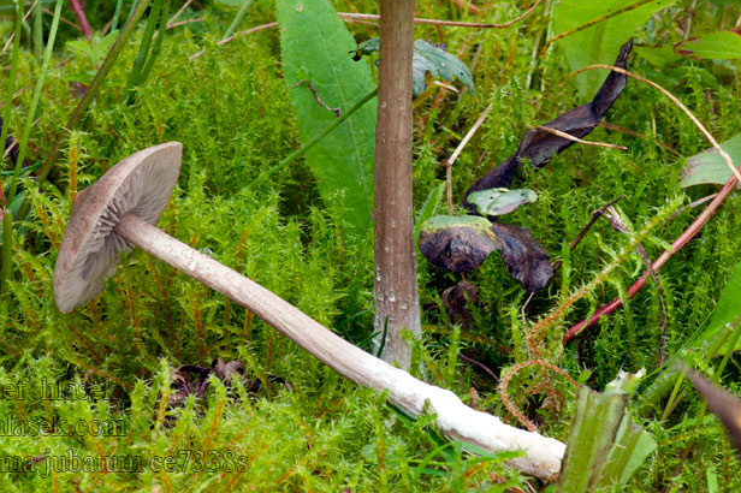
the green leaf near 333,88 vs the fallen mushroom near 136,221 nearer - the fallen mushroom
longest extent of the dark withered leaf near 562,123 - 41 millimeters
physical length of the tall mushroom stem near 349,354 - 76 millimeters
nearest to cam (the tall mushroom stem near 349,354|the dark withered leaf near 562,123) - the tall mushroom stem
the fallen mushroom near 136,221 length - 84 millimeters
